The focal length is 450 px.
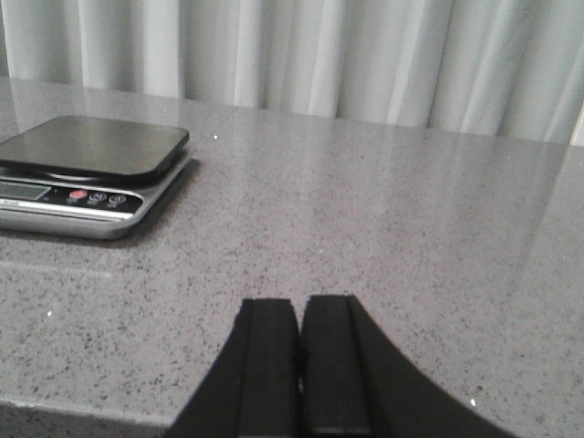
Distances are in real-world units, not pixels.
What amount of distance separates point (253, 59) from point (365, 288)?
0.545 metres

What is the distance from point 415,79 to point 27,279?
25.27 inches

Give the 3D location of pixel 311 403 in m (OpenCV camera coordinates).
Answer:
(0.004, 0.033, 0.076)

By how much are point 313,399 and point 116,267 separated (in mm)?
246

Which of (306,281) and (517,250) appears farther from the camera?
(517,250)

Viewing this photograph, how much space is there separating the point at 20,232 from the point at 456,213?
0.373 metres

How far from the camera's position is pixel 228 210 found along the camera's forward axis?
0.390 metres

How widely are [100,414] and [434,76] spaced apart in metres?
0.698

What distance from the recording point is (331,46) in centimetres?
72.3

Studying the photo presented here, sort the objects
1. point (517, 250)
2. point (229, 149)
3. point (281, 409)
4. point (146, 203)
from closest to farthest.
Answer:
point (281, 409), point (146, 203), point (517, 250), point (229, 149)

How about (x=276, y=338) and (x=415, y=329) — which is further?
(x=415, y=329)

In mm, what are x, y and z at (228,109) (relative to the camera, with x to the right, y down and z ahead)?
(-100, -162, 740)

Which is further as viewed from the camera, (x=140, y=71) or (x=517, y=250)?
(x=140, y=71)

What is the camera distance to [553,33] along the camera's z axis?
2.320 feet

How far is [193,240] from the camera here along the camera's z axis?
0.336 m

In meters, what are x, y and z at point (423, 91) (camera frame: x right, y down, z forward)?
(0.223, -0.193, 0.747)

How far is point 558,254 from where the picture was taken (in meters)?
0.382

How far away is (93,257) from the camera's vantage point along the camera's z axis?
0.301 meters

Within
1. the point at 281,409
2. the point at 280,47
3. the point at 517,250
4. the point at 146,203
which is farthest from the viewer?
the point at 280,47

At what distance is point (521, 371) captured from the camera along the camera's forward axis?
0.246 metres

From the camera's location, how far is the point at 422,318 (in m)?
0.280

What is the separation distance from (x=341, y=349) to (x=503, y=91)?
2.518 ft

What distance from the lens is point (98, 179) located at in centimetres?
35.0
